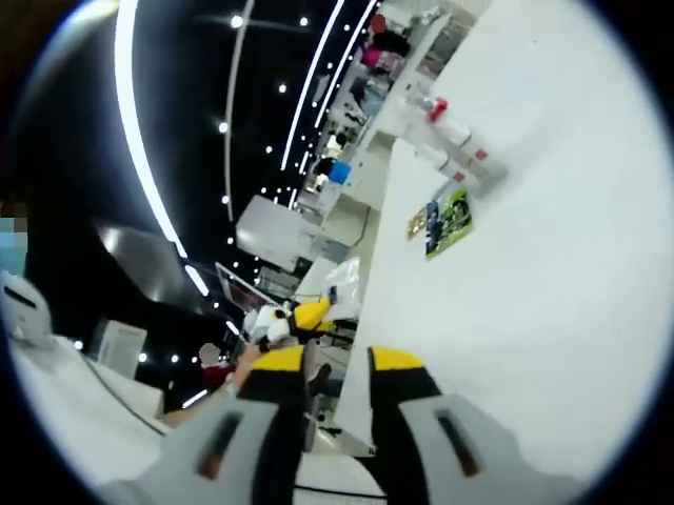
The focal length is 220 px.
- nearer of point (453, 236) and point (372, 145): Point (453, 236)
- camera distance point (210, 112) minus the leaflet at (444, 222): 1.8 m
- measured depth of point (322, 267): 2.1 m
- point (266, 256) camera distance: 4.7 m
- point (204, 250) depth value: 3.8 m
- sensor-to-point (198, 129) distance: 2.2 m
